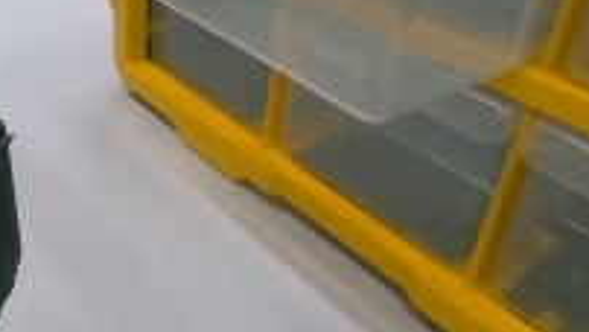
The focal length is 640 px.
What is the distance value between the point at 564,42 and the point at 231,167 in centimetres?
18.3

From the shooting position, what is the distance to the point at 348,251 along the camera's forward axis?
1.010 feet

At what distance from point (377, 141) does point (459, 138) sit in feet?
0.140

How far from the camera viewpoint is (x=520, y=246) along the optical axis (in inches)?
9.48

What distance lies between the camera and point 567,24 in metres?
0.202

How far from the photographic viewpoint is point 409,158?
26.7 cm

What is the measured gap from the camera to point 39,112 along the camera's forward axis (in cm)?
37.5

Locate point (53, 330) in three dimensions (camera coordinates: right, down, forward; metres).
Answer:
(-0.093, 0.063, 0.246)

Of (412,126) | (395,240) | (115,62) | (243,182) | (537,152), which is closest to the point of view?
(537,152)

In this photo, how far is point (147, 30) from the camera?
38.2 cm

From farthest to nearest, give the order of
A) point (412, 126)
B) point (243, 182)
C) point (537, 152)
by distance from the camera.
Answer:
point (243, 182), point (412, 126), point (537, 152)

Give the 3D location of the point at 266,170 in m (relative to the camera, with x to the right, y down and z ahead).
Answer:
(-0.014, 0.002, 0.318)

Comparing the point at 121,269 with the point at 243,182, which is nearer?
the point at 121,269

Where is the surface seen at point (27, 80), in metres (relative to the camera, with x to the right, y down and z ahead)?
(-0.177, -0.057, 0.405)

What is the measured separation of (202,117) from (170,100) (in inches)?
1.14

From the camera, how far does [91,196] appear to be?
31.6 cm

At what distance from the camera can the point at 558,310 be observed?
9.40 inches

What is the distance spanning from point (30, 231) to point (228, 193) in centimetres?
9.9

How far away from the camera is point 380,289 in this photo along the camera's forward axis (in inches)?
11.39

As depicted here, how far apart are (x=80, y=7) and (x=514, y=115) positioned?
41.6cm

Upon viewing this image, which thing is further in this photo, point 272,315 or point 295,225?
point 295,225

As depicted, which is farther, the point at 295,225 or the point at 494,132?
the point at 295,225

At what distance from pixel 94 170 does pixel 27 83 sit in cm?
11.3
